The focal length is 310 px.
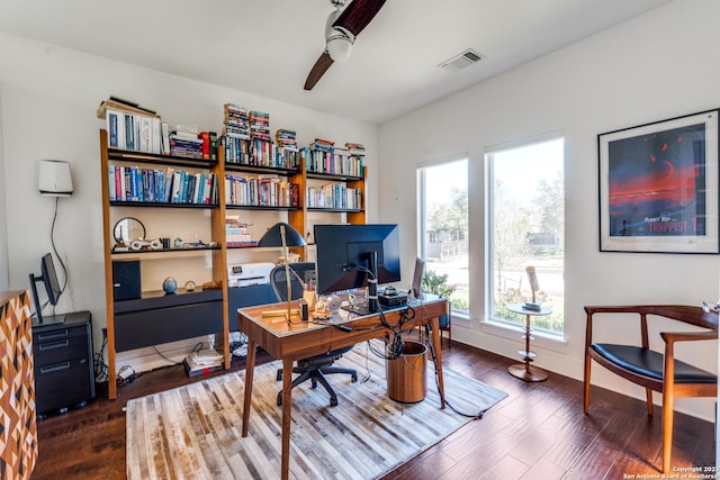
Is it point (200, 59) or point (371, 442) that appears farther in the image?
point (200, 59)

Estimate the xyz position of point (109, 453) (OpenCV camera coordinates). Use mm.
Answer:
(-1443, 1232, 1772)

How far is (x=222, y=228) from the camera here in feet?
9.40

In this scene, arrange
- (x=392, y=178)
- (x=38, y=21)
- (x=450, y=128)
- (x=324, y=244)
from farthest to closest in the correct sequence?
(x=392, y=178)
(x=450, y=128)
(x=38, y=21)
(x=324, y=244)

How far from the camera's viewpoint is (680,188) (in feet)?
6.79

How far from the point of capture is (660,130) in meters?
2.14

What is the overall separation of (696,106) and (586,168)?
2.22 feet

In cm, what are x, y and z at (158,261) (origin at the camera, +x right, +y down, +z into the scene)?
(-191, 20, 291)

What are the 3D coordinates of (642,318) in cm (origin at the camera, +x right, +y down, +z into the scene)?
(193, 54, 210)

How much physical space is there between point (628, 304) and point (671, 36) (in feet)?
6.21

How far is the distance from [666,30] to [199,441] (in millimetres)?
4078

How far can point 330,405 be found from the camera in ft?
7.31

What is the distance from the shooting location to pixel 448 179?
3.69 meters

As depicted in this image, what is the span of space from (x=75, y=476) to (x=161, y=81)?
3.07 m

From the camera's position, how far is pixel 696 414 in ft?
6.64

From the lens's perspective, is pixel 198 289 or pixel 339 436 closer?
pixel 339 436

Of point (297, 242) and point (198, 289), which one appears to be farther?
point (198, 289)

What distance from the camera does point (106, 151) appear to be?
2.36 meters

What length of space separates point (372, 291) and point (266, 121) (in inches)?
89.3

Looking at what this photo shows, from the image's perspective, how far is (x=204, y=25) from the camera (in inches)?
88.7

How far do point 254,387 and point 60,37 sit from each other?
10.3 ft

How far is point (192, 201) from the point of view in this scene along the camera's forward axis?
2.80m

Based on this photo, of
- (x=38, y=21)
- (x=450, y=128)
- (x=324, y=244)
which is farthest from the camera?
(x=450, y=128)
